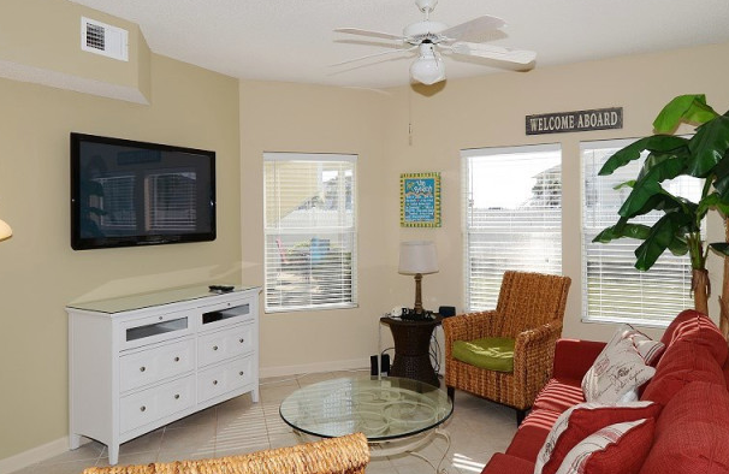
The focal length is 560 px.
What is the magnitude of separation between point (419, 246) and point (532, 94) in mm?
1649

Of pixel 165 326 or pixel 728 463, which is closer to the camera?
pixel 728 463

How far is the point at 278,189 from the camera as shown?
17.2 feet

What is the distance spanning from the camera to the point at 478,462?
3.40 m

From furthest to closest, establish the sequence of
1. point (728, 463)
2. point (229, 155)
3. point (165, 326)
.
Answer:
point (229, 155), point (165, 326), point (728, 463)

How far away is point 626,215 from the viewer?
3.48 meters

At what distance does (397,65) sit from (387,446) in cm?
294

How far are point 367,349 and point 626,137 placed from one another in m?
3.06

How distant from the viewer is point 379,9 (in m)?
3.36

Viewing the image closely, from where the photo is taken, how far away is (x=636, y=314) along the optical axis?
444cm

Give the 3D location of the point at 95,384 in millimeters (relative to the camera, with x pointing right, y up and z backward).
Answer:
(-1669, -913, -3604)

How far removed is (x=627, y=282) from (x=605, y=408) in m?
2.97

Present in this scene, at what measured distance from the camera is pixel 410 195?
5.38 meters

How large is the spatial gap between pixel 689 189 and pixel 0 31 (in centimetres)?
468

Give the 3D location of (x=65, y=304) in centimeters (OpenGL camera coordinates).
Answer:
(-195, -44, -377)

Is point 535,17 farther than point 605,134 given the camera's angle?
No

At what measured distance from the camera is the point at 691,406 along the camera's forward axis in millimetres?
1582

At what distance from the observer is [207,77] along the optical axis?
4.76 m

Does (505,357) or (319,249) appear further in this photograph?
(319,249)

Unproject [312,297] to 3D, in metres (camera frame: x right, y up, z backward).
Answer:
(-0.49, -0.57, -5.38)

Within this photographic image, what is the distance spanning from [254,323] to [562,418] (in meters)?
3.04

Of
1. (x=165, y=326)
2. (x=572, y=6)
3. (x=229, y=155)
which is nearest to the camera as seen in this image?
(x=572, y=6)

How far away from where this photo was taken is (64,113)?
3.72 meters
